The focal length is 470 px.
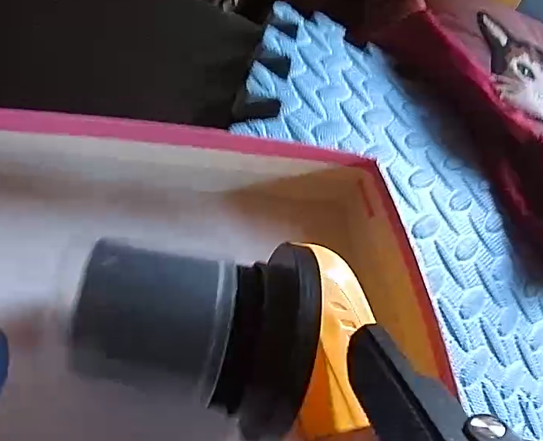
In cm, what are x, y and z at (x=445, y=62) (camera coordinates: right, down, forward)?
(13.5, -11.4, 32.3)

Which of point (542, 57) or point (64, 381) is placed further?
point (542, 57)

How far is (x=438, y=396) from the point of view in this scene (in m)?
0.09

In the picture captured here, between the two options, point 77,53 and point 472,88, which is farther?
point 472,88

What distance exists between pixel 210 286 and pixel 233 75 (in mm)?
194

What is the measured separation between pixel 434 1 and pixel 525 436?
27.24 inches

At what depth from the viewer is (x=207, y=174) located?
176mm

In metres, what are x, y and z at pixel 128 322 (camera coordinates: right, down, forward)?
(-0.032, 0.024, 0.104)

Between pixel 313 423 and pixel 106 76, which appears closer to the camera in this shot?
pixel 313 423

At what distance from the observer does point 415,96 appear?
0.32 metres

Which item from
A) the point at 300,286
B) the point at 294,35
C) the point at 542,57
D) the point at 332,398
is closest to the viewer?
the point at 300,286

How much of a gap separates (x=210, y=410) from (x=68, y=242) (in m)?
0.07

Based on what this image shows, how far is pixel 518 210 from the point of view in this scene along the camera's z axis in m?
0.29

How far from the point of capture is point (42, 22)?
0.24 meters

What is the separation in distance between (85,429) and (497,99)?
32.3 centimetres

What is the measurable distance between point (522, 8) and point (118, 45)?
0.82m

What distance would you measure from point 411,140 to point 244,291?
0.675 ft

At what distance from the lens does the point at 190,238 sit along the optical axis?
0.563ft

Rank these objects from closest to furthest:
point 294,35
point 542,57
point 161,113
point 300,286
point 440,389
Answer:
point 440,389 → point 300,286 → point 161,113 → point 294,35 → point 542,57

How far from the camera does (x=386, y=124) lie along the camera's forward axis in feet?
0.92

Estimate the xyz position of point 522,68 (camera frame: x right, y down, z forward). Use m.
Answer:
(0.394, -0.218, 0.622)

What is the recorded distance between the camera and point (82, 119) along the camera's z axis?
14.7cm

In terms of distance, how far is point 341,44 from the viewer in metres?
0.32
